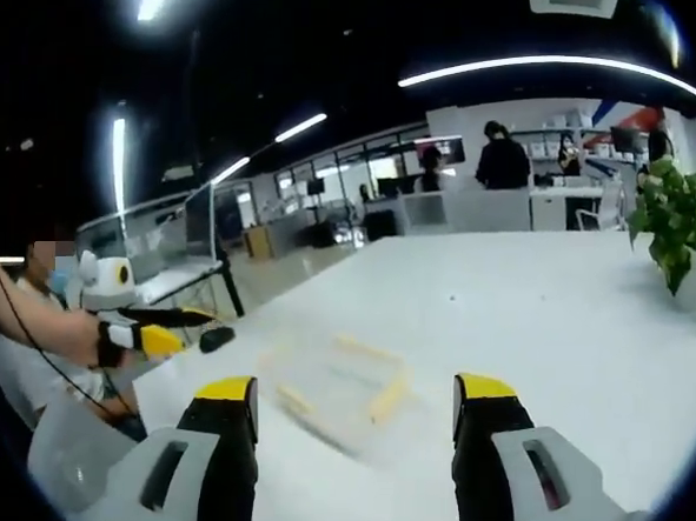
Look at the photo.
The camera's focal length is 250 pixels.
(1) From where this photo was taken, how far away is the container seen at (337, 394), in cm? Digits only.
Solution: 32.0
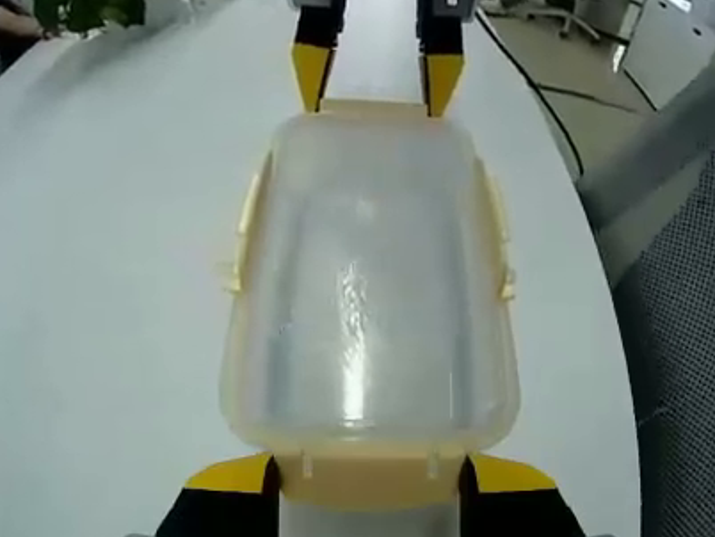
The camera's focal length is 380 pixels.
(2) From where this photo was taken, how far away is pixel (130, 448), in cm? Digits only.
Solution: 17.4
